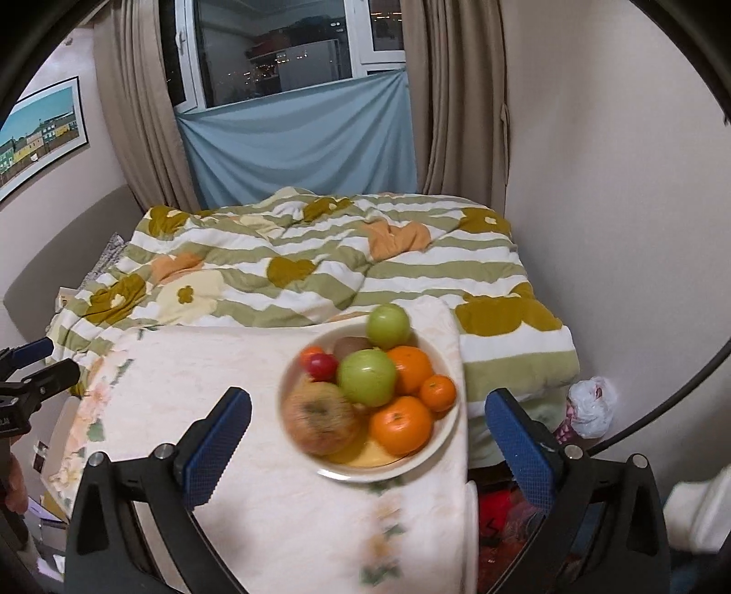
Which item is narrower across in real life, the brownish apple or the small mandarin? small mandarin
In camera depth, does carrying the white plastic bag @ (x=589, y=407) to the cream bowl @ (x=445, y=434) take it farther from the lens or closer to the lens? closer
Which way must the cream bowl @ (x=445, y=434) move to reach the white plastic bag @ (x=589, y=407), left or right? right
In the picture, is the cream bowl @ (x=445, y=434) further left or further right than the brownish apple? right
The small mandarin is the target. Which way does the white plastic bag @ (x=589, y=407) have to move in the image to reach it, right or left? left
